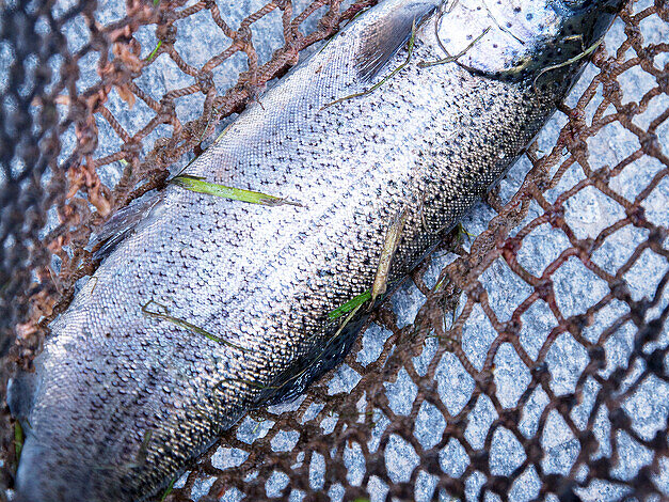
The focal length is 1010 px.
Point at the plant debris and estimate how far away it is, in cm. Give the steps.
Pixel: (229, 191)
Edges: (172, 179), (301, 205)
Span in the image = √((301 - 172)² + (205 - 179)²) = 132 px
Actual span ≈ 7.3 cm
Depth = focal length × actual span / span in the image = 1010 × 7.3 / 132 = 55.9 cm
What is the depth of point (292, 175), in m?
0.56
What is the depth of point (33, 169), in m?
0.56
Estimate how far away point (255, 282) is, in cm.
54.4
